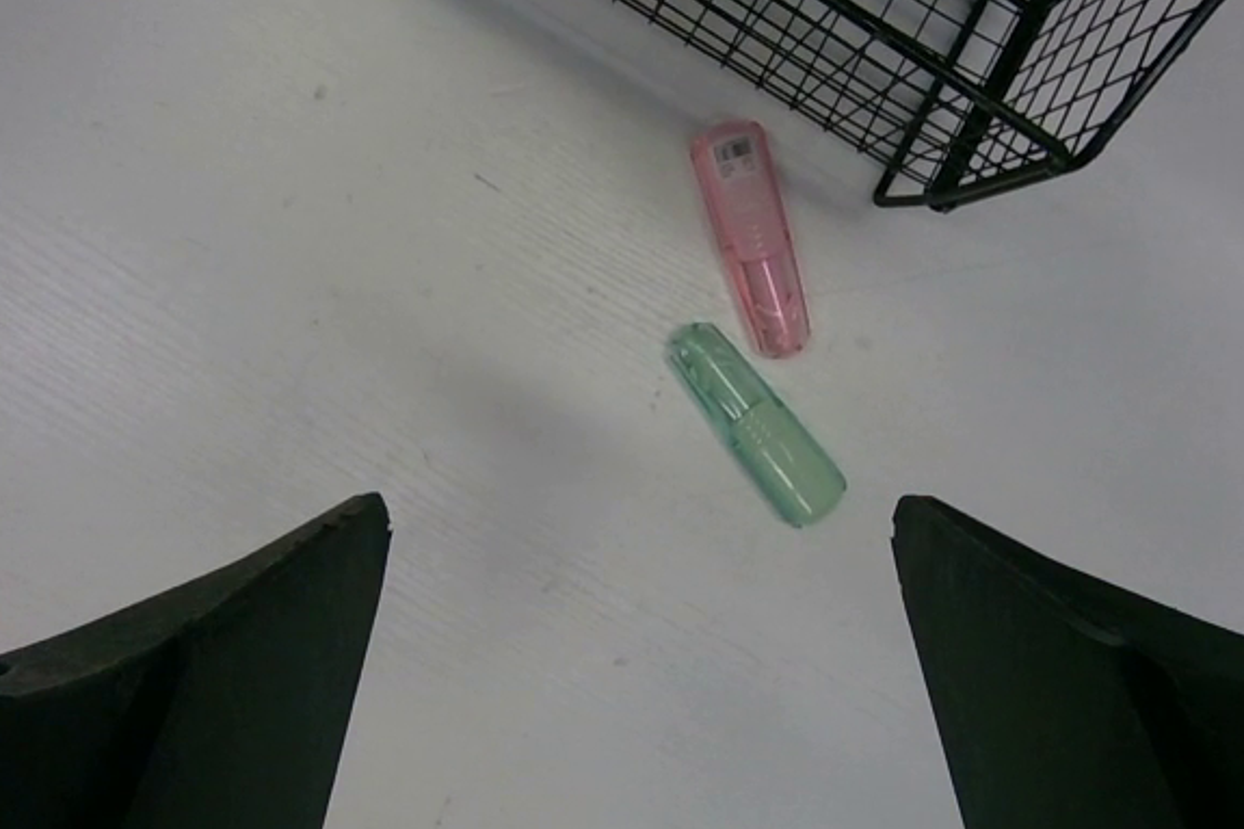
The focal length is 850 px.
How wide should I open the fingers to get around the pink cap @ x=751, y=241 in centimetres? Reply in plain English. The span of the pink cap @ x=751, y=241 from edge to edge is 2.5 cm.
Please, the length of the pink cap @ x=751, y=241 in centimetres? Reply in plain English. Along its longest axis, the pink cap @ x=751, y=241 measures 8.4 cm.
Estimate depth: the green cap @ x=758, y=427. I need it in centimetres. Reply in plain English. Seen from the camera, the green cap @ x=758, y=427 lies at a depth of 30.6 cm.
